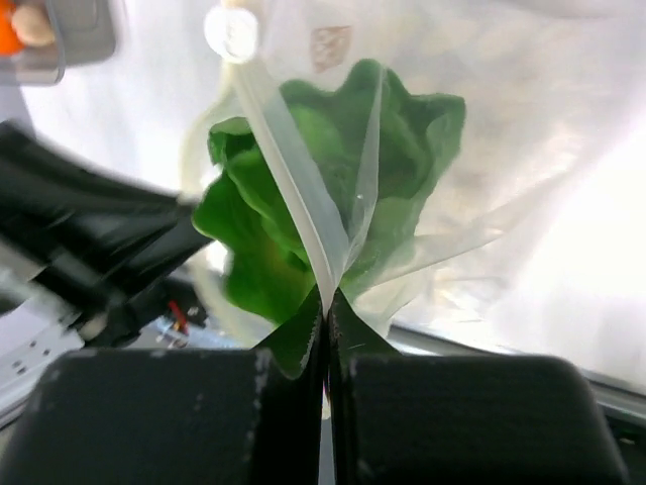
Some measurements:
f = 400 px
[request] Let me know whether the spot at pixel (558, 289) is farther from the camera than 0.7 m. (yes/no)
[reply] No.
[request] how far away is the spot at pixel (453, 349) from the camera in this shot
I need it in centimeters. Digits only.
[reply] 39.2
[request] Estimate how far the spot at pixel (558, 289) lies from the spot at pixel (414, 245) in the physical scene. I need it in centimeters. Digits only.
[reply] 12.5
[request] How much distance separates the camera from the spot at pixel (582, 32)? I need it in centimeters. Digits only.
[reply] 25.5
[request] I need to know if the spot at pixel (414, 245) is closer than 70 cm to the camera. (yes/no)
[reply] Yes.
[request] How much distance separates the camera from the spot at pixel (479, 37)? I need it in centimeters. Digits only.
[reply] 28.4
